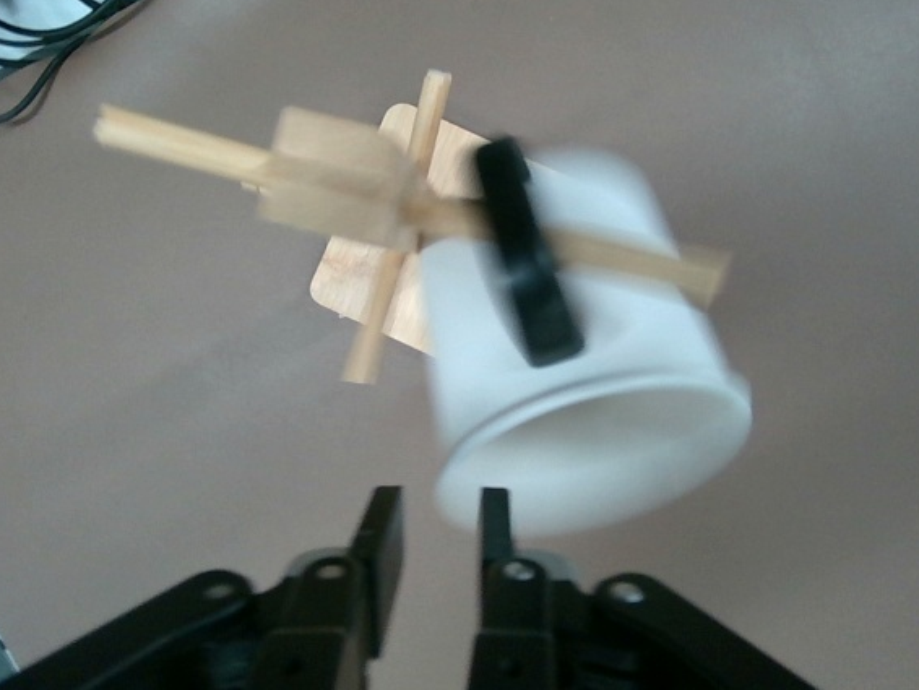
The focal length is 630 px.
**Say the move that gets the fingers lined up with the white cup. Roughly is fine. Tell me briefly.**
Jog 51 millimeters right and 13 millimeters up.

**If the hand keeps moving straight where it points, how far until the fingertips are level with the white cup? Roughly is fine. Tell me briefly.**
Around 52 millimeters forward.

